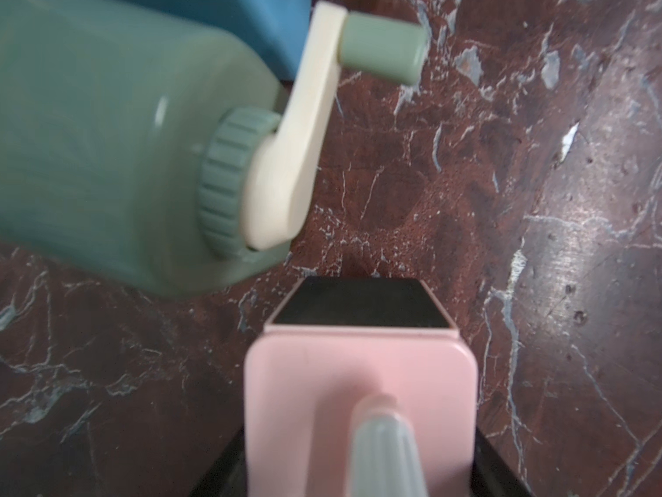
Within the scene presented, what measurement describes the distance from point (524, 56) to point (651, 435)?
160 millimetres

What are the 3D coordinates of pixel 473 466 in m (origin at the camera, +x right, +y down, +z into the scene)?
(0.032, 0.046, 0.064)

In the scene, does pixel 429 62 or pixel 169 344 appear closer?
pixel 429 62

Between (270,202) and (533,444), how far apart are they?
0.151 m

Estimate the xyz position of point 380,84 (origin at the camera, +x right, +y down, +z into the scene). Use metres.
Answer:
(0.021, -0.064, 0.123)

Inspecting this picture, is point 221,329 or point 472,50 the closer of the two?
point 472,50

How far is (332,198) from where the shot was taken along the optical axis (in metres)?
0.131

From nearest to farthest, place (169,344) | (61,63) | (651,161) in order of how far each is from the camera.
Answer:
(61,63)
(651,161)
(169,344)

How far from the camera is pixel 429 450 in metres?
0.064

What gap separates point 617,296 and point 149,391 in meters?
0.221

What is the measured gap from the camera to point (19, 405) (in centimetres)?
17.3

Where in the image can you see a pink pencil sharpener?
(360, 398)

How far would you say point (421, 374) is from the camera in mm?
63

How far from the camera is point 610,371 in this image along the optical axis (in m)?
0.116

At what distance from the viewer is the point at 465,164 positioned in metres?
0.119

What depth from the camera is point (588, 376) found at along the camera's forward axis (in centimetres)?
11.8

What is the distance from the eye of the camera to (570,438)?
0.398ft

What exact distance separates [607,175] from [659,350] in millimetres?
73
